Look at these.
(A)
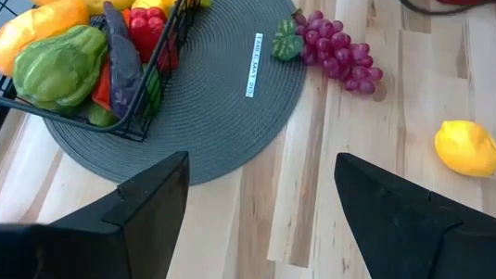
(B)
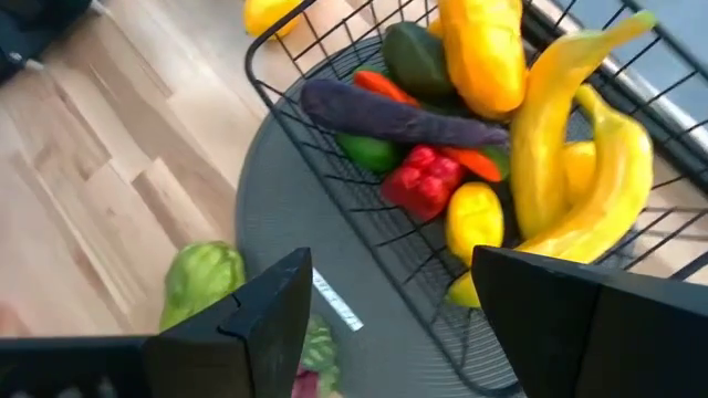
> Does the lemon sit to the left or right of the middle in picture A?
Right.
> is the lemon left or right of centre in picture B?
Right.
